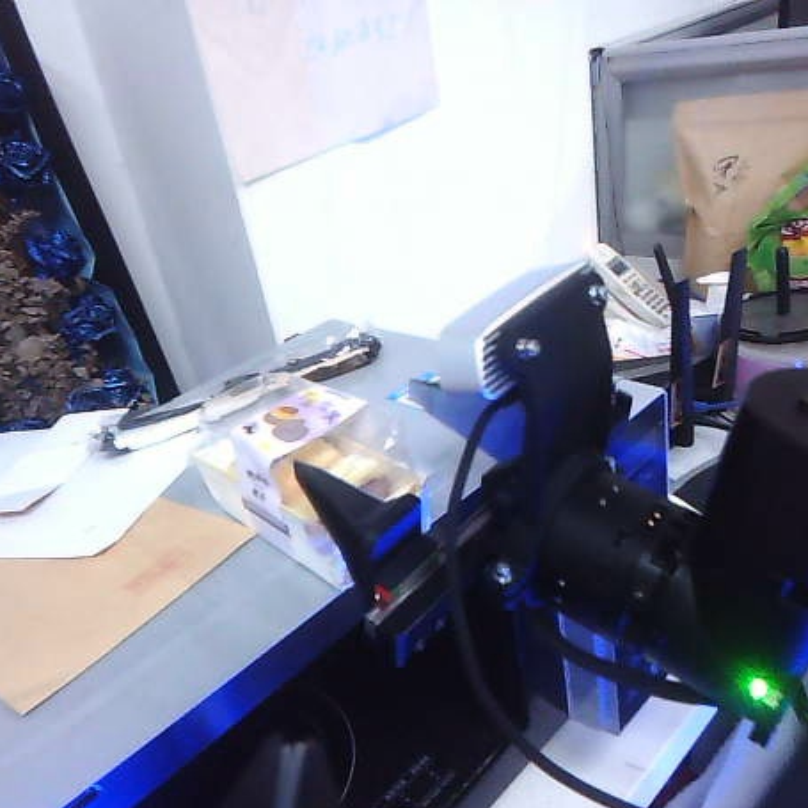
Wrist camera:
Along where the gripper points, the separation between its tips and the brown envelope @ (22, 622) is 24cm.
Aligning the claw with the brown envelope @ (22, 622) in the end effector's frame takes 17cm left and 20cm down.
